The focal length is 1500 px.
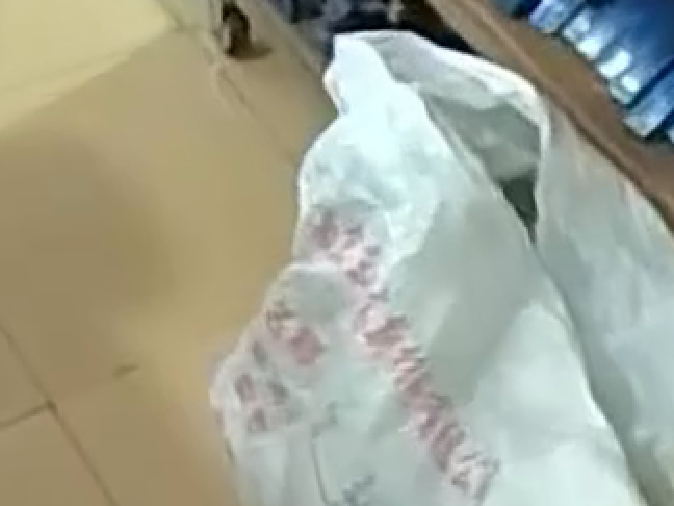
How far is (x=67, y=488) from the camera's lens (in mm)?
1768

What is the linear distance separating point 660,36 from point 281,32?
22.65 inches

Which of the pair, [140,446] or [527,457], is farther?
[140,446]

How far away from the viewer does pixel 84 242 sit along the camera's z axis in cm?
184.0

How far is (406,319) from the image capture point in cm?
141.4

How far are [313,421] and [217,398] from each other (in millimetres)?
261

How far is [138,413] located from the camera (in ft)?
5.86

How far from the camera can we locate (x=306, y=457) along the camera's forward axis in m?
1.47

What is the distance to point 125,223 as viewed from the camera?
73.83 inches

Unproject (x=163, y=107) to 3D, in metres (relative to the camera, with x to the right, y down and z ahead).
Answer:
(-0.238, -0.199, 2.060)

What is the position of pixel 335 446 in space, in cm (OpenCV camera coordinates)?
(-0.1, 18.8, 145.9)

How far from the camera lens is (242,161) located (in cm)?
199.7

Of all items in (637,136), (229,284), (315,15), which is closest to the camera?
(637,136)

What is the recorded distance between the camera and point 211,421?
5.831ft

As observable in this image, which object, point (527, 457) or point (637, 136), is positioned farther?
point (637, 136)

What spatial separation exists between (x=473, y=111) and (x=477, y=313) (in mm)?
259

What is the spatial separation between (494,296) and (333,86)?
27.1 cm

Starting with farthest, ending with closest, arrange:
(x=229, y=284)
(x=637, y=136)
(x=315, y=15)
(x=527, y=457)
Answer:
(x=315, y=15) → (x=229, y=284) → (x=637, y=136) → (x=527, y=457)

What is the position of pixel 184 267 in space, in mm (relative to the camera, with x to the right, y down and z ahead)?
(-189, 18, 1851)

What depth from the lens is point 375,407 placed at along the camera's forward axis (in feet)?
4.75

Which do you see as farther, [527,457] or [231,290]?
[231,290]

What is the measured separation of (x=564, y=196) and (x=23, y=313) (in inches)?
25.76

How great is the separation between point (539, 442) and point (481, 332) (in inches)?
5.63
